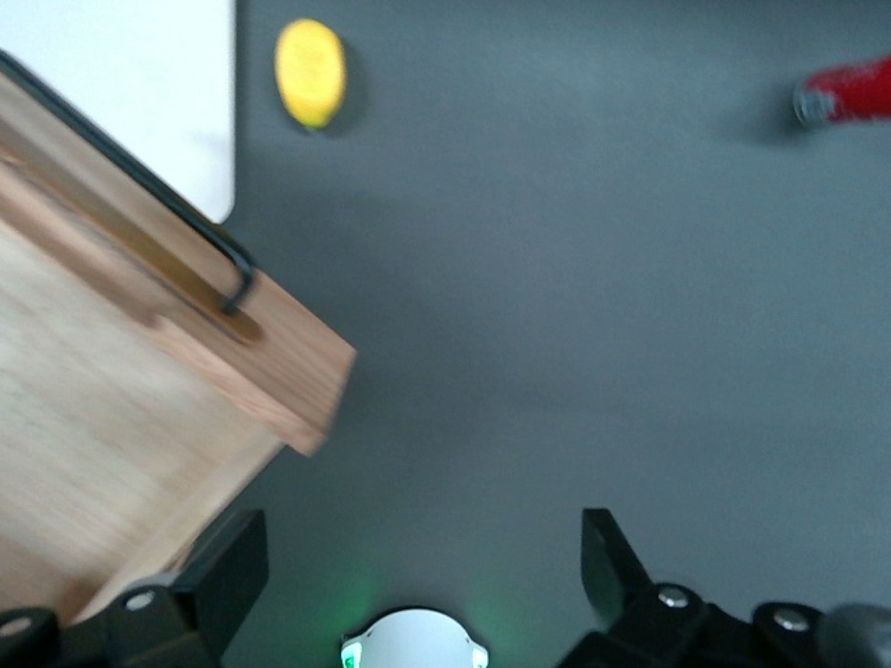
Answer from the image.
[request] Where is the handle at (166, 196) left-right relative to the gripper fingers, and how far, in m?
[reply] Probably 0.125m to the left.
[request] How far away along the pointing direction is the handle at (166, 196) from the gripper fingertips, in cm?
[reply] About 10.8cm along the axis.
